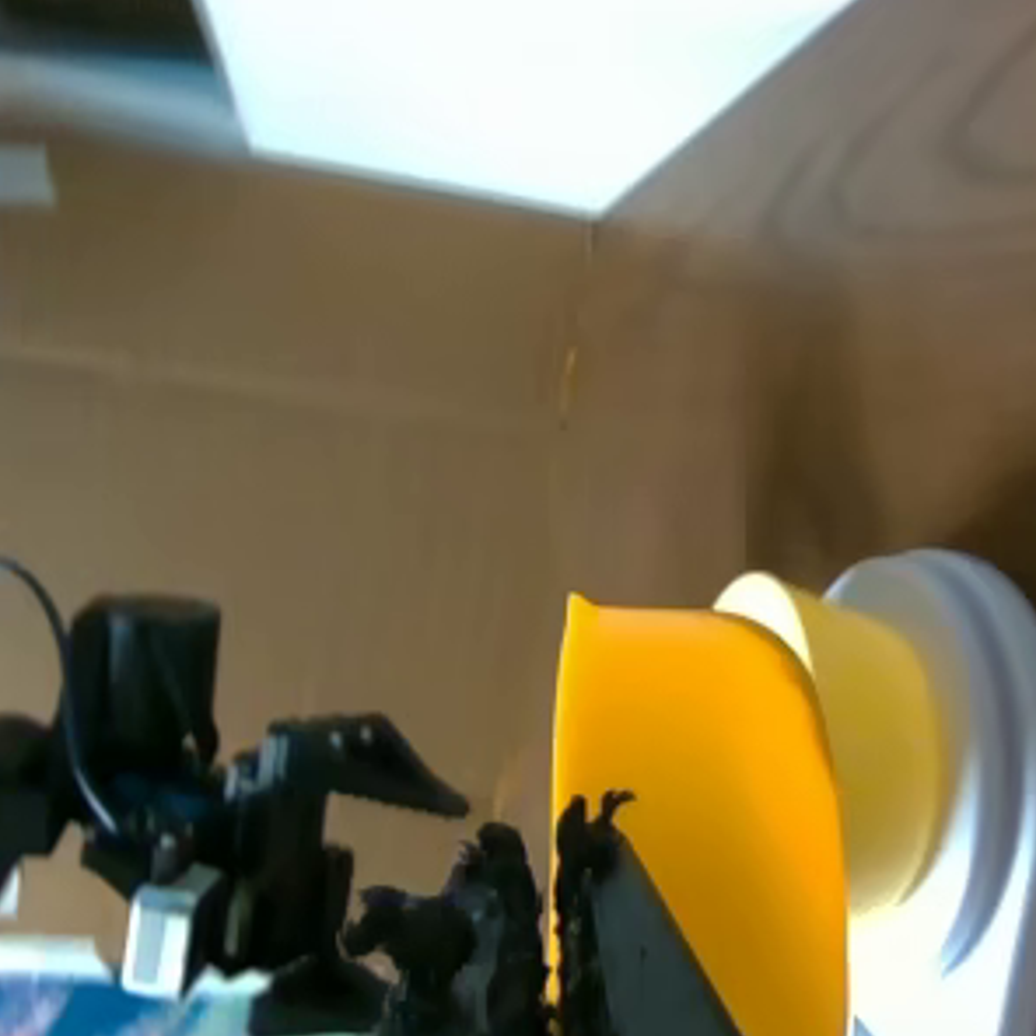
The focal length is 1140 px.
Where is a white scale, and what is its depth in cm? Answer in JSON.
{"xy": [953, 950], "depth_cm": 33.0}
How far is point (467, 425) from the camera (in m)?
1.147
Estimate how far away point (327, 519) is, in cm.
113.4
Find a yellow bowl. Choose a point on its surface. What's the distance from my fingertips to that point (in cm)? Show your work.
Where the fingertips would meet: pixel (508, 938), depth ≈ 9.5 cm
Yellow bowl: pixel (876, 701), depth ≈ 33.0 cm
Ahead = object depth - fingertip depth = 33.0 - 9.5 = 23.5 cm
Right of the fingertips ≈ 10.6 cm
Down from the fingertips ≈ 1.7 cm
Total distance = √(ahead² + right² + down²) = √(23.5² + 10.6² + 1.7²) = 25.8 cm
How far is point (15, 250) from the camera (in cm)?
107.4
